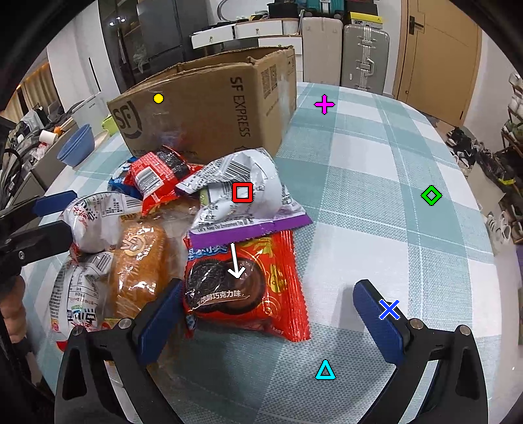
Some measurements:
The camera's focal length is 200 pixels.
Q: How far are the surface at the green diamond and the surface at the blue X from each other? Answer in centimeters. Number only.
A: 16.1
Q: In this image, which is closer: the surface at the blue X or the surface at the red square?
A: surface at the blue X
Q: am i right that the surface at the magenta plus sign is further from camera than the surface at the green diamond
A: Yep
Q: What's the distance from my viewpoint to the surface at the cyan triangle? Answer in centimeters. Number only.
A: 8.9
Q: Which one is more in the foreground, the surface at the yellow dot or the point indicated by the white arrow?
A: point indicated by the white arrow
